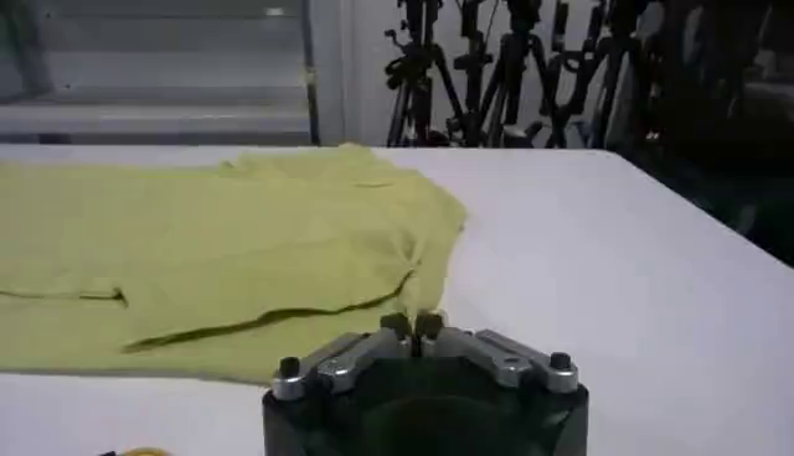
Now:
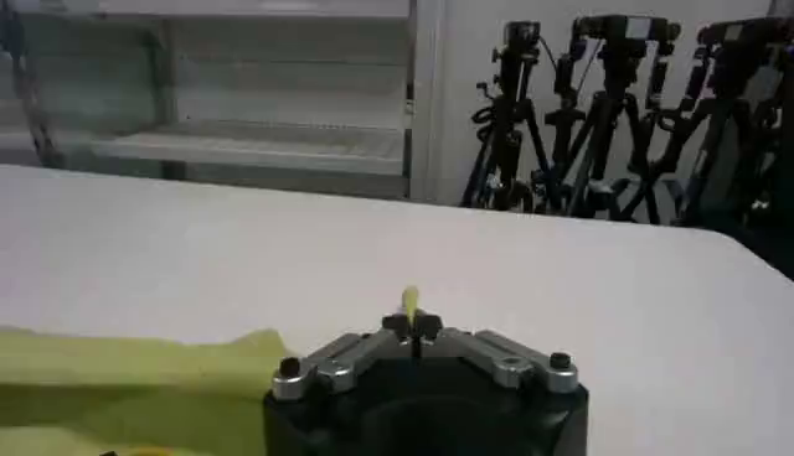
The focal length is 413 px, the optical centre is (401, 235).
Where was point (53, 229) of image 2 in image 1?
out of view
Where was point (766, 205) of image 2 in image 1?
[657, 135]
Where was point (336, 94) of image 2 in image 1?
[237, 51]
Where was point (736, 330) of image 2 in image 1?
[611, 232]
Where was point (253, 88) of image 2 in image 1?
[141, 48]
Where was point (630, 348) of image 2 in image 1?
[510, 258]
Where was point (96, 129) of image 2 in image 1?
out of view
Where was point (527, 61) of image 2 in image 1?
[431, 2]
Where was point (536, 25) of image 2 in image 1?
out of view
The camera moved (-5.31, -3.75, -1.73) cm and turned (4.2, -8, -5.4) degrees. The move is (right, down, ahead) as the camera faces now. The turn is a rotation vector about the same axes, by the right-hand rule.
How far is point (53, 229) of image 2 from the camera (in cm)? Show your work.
In image 1: out of view, so can't triangulate
Depth by eye: about 47.5 cm
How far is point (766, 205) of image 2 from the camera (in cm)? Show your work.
In image 1: (657, 135)
Lens distortion: small
With the camera's turn undone = (657, 135) rotated by (-4.2, 8, 5.4) degrees = (749, 187)
Parallax in y = 187 - 205 = -18 px
Pixels from centre = 187 - 235 = -48 px
Depth = (focal length * move down - pixels from centre * move ahead) / parallax = (413 * (-3.75) - (-48) * (-1.73)) / (-18) = (-1548.75 - 83.04) / (-18) = -1631.79 / (-18) = 90.7 cm
